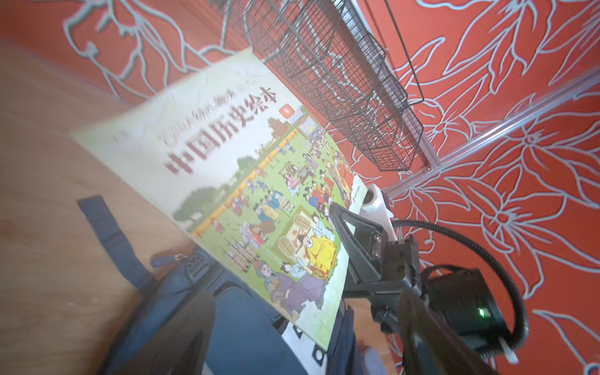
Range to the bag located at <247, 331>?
Estimated at 0.31 metres.
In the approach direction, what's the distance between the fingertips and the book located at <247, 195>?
About 0.09 metres along the axis.
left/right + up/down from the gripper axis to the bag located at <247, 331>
0.08 metres to the left and 0.24 metres down in the gripper's frame.
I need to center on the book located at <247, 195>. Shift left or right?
Left.
